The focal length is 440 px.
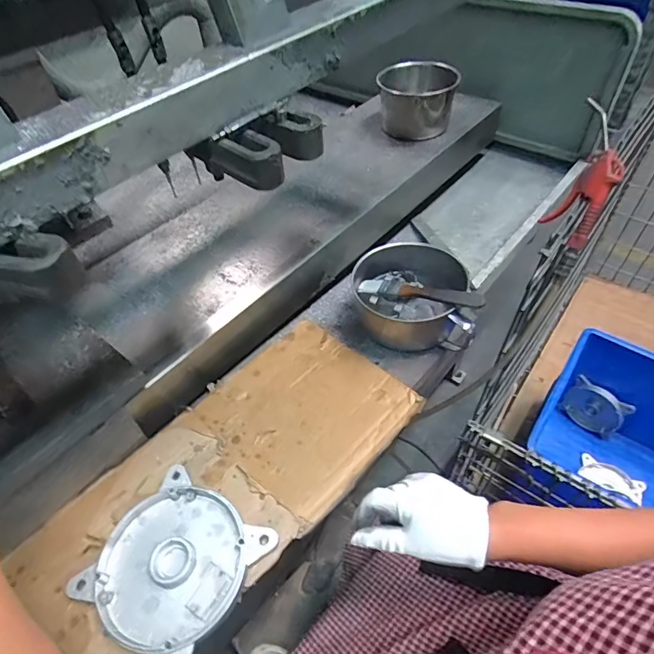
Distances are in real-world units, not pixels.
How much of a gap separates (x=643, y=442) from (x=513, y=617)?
2.893ft

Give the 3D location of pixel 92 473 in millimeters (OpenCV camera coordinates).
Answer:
(-258, 161, 488)

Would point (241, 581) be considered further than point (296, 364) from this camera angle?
No

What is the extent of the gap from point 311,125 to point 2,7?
0.36 meters

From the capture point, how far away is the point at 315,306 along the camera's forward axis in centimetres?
65.7

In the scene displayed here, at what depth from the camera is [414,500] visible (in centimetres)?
42.2

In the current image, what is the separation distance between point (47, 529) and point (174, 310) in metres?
0.28

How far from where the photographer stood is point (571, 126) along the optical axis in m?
1.08

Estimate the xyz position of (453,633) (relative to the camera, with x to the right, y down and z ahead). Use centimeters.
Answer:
(13.7, 33.3, 48.2)

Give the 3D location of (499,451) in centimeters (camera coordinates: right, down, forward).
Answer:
(33.3, 24.1, 85.8)

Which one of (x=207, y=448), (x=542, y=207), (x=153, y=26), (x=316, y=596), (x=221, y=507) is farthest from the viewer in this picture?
(x=316, y=596)

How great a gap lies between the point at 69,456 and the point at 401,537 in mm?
342

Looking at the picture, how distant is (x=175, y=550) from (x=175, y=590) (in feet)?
0.11

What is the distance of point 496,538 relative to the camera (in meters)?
0.40

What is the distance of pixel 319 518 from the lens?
455mm

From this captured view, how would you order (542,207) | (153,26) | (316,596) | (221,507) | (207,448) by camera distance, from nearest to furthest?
(153,26) < (221,507) < (207,448) < (542,207) < (316,596)

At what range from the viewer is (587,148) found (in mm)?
925

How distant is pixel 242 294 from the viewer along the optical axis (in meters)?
0.61

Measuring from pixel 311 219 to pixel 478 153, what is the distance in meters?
0.54

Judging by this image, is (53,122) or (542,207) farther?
(542,207)

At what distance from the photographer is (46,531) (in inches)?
18.51

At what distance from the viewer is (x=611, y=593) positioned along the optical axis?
0.813ft

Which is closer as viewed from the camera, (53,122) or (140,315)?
(53,122)
